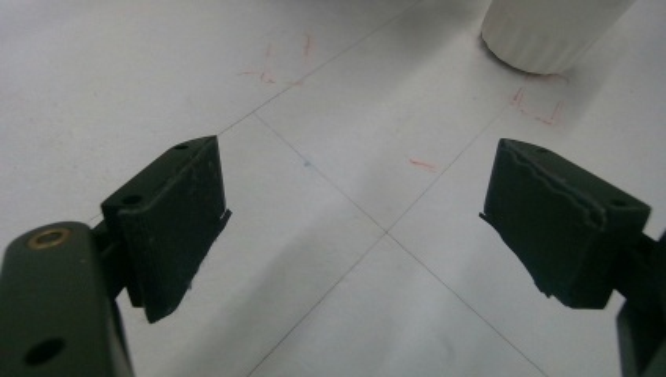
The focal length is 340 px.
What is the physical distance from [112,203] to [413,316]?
112 mm

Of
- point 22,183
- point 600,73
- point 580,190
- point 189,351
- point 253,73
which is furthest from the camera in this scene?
point 600,73

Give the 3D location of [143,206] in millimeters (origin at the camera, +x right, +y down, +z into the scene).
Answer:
(-37, 3, 67)

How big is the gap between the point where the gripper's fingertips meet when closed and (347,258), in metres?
0.050

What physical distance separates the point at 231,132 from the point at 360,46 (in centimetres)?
9.7

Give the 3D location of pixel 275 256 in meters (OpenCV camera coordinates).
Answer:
(-0.024, 0.028, 0.142)

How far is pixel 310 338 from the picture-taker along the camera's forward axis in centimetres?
12.8

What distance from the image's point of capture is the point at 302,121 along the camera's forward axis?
178mm

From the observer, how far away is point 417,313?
136mm

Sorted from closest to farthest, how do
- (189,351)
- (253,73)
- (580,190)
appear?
(580,190) → (189,351) → (253,73)

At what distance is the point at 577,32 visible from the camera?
17.4 centimetres

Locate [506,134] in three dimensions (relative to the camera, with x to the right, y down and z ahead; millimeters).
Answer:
(94, -30, 184)

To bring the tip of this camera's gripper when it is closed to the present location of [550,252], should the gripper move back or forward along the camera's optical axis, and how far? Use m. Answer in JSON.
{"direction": "back", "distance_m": 0.032}

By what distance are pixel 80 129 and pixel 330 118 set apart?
12.3 centimetres

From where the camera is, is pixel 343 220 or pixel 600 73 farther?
pixel 600 73

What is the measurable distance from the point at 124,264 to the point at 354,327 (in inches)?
3.47

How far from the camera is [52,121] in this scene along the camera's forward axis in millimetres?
165

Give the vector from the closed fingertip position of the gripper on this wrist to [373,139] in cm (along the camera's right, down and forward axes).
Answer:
(1.6, -2.1, 6.8)

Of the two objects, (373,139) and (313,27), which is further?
(313,27)

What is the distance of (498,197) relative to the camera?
0.091m

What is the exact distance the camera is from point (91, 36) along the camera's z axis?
0.195 m

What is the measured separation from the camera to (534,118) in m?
0.190

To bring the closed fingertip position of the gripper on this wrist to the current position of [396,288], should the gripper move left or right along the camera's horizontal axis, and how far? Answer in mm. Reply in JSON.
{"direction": "right", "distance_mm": 21}

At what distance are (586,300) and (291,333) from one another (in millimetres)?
95

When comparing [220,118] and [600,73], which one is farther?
[600,73]

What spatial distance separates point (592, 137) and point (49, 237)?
0.235m

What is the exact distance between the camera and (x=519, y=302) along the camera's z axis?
5.55 inches
